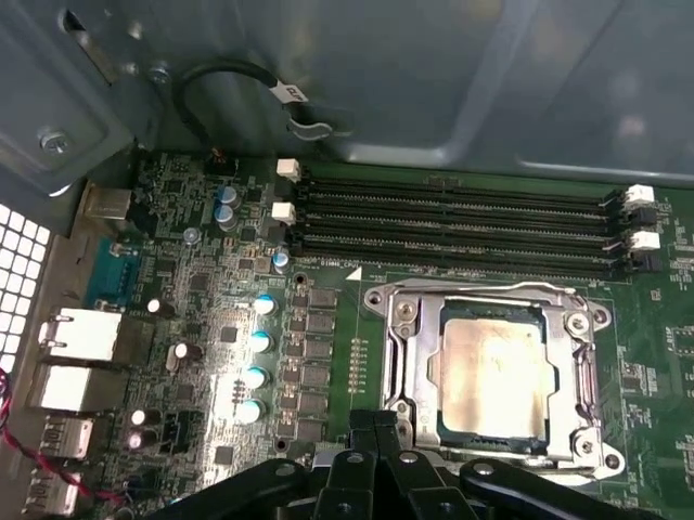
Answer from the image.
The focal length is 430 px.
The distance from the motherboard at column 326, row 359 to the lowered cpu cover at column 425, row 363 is 3.9 cm.
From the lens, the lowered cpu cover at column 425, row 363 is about 16.7 cm away.
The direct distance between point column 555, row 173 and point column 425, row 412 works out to 12.0 cm.
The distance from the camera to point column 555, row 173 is 19.3 cm.
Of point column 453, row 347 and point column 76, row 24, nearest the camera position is point column 76, row 24.
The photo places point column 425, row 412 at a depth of 16.1 cm.
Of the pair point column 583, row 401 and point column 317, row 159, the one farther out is point column 317, row 159.
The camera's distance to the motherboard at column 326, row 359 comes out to 17.1 cm.
